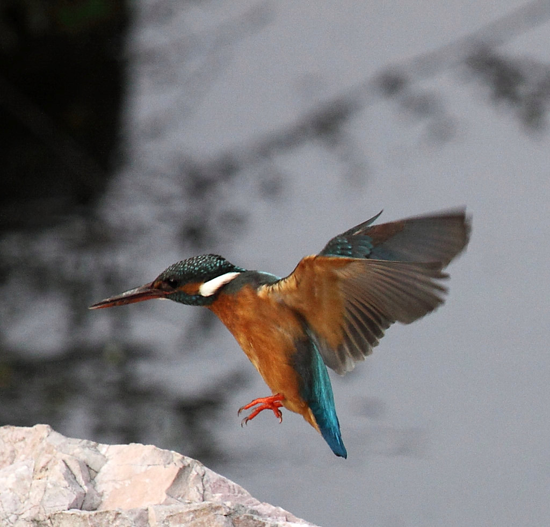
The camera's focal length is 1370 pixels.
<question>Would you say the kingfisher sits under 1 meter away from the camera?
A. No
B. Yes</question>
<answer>B</answer>
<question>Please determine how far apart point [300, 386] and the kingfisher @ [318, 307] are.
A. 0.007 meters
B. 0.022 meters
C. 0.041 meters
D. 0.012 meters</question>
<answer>C</answer>
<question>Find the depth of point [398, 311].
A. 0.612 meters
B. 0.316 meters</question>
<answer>A</answer>
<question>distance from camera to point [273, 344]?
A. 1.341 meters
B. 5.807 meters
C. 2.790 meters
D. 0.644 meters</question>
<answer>D</answer>
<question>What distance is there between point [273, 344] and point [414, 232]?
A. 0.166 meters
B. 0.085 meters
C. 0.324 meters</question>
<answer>B</answer>
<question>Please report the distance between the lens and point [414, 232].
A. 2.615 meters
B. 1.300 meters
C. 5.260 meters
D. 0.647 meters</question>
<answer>D</answer>
